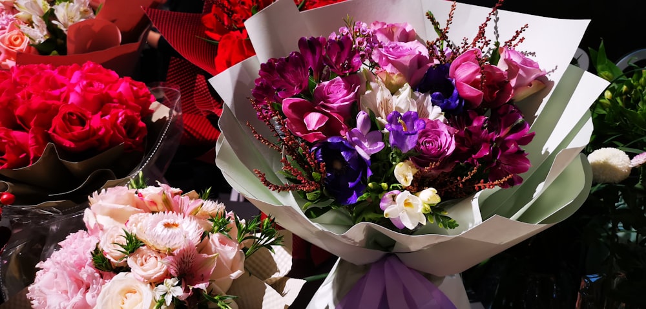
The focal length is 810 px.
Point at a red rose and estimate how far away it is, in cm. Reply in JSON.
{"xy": [77, 130], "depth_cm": 92.7}
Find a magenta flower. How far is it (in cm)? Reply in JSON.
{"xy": [311, 121], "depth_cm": 79.3}
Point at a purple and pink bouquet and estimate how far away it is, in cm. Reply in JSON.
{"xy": [396, 121], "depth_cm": 77.5}
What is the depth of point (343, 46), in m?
0.820
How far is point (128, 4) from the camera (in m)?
1.202
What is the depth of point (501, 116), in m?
0.807
